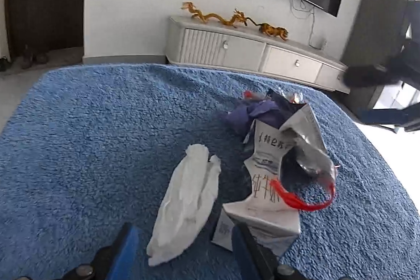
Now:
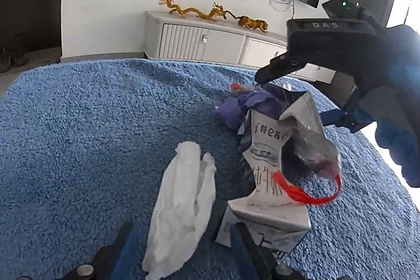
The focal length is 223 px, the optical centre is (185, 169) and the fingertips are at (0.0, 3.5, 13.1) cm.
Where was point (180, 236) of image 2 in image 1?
[182, 227]
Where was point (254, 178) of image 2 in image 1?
[252, 185]
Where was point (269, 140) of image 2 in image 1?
[272, 150]
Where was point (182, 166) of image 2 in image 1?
[190, 166]
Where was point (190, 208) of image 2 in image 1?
[194, 203]
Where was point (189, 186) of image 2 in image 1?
[195, 184]
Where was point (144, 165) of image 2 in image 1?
[157, 164]
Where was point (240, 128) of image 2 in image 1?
[246, 136]
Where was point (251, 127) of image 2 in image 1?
[255, 136]
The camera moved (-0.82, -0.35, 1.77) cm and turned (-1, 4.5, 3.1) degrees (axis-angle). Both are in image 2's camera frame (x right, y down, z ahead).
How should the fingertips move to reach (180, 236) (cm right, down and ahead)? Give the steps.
In image 1: (182, 227)
Lens distortion: small
Without the rotation = (182, 227) rotated by (1, -4.5, -3.1) degrees = (168, 224)
Parallax in x = 168 - 180 = -12 px
Pixels from centre = 168 - 185 = -17 px
Depth = (focal length * move right - pixels from centre * move ahead) / parallax = (223 * (-0.82) - (-17) * 1.77) / (-12) = (-182.86 - (-30.09)) / (-12) = -152.77 / (-12) = 12.7 cm
Right of the camera ≈ -0.3 cm
Down from the camera ≈ 4.0 cm
Offset = (right, down, depth) - fingertips = (-0.3, 4.0, 12.7) - (0.0, 3.5, 13.1) = (-0.3, 0.5, -0.4) cm
Between the fingers? yes
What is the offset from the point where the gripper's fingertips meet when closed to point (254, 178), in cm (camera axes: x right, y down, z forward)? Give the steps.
In image 1: (252, 185)
Lens distortion: small
Without the rotation = (252, 185) rotated by (1, -4.5, -3.1) degrees = (234, 178)
Parallax in x = 234 - 254 = -20 px
Pixels from centre = 234 - 185 = 49 px
Depth = (focal length * move right - pixels from centre * move ahead) / parallax = (223 * (-0.82) - 49 * 1.77) / (-20) = (-182.86 - 86.73) / (-20) = -269.59 / (-20) = 13.5 cm
Right of the camera = (x - centre x) * depth / focal length = (254 - 185) * 13.5 / 223 = 4.2 cm
Down from the camera = (y - centre y) * depth / focal length = (178 - 169) * 13.5 / 223 = 0.5 cm
Offset = (right, down, depth) - fingertips = (4.2, 0.5, 13.5) - (0.0, 3.5, 13.1) = (4.2, -3.0, 0.4) cm
Between the fingers? no
